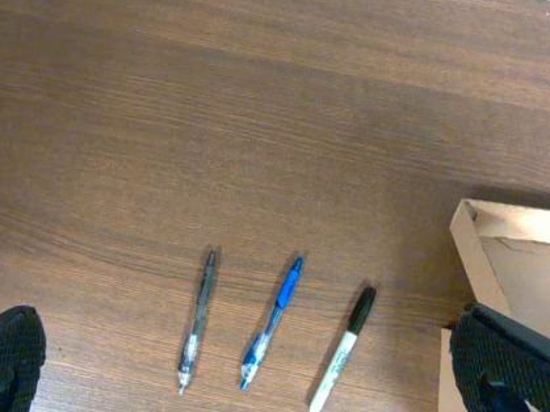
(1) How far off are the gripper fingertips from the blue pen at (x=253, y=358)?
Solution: 366 millimeters
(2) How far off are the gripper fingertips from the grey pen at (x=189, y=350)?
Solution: 372 millimeters
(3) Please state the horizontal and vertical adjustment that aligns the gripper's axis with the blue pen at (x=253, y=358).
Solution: 1 millimeter right, 282 millimeters down
